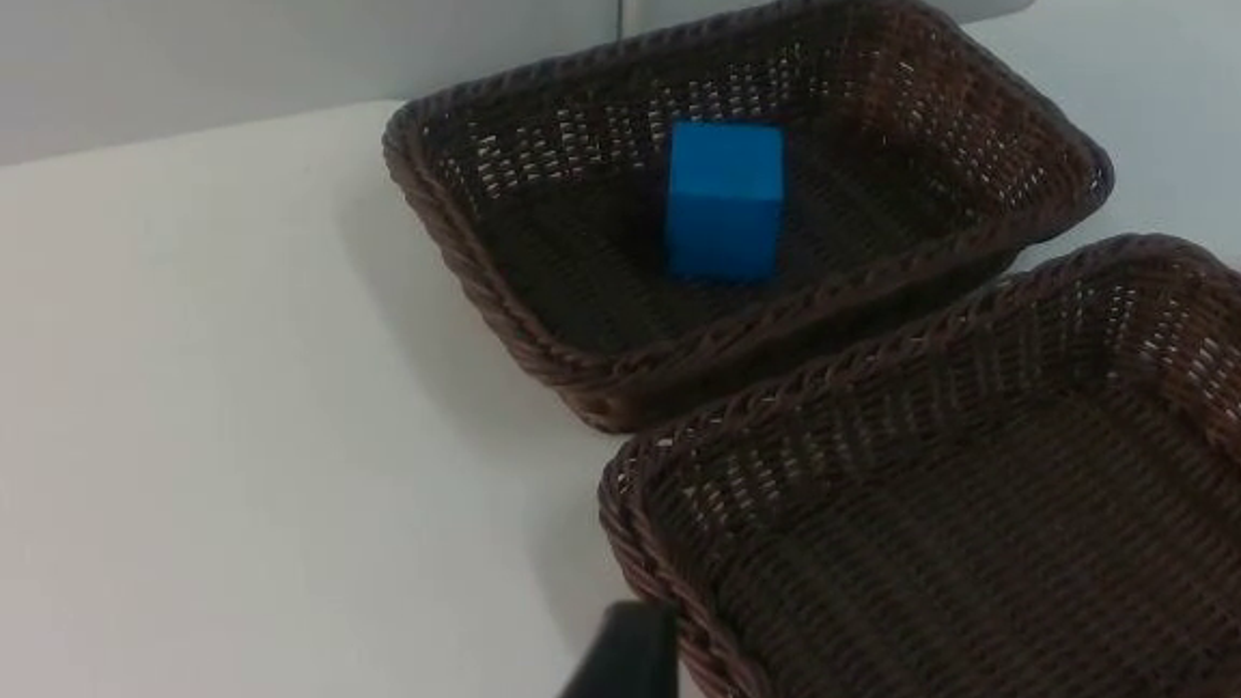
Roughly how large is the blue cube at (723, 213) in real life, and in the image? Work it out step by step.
Real size ~ 6.8 cm
Endpoints: (721, 278), (728, 125)
Apparent size = sqrt((728 - 721)**2 + (278 - 125)**2) = 153 px
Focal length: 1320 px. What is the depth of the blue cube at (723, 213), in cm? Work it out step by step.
Distance from the camera = focal length * real size / apparent size = 1320 * 6.8 / 153 = 58.7 cm
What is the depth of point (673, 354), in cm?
49.2
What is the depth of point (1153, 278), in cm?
56.3
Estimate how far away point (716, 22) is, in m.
0.65
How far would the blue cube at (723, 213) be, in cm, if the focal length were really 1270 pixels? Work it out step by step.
Distance from the camera = focal length * real size / apparent size = 1270 * 6.8 / 153 = 56.4 cm
